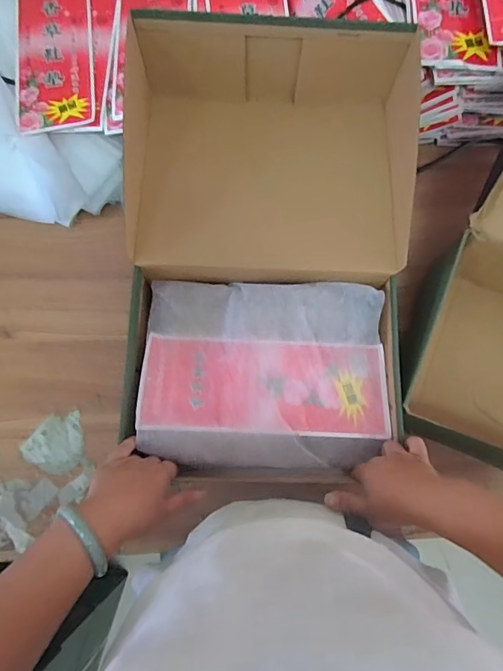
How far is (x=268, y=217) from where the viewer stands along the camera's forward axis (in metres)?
0.63

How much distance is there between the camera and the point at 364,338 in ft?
1.84

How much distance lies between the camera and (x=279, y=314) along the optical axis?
56.8 cm

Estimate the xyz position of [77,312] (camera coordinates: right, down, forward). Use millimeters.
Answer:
(-255, -35, 682)

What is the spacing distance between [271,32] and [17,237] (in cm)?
46.0

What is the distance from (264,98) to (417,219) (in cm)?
30.8

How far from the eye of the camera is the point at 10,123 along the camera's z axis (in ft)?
2.25

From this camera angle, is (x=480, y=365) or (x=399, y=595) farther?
(x=480, y=365)

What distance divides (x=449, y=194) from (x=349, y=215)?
0.21m

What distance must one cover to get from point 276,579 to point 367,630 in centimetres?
6.9

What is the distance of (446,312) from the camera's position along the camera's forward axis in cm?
67.1

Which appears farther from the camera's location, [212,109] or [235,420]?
[212,109]

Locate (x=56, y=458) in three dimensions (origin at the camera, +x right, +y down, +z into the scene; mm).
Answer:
(-264, 167, 636)

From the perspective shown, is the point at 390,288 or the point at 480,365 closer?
the point at 390,288

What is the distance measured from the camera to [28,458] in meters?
0.63

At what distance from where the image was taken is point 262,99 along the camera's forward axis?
617 mm

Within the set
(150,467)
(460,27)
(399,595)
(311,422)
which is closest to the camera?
(399,595)

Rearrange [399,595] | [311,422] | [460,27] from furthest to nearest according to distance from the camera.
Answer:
[460,27]
[311,422]
[399,595]

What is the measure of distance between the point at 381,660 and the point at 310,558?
104 mm

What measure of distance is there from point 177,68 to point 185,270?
251mm

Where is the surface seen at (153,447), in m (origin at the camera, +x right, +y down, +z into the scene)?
(-0.110, 0.125, 0.522)

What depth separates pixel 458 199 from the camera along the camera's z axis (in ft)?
2.35

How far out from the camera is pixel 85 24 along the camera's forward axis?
0.72m
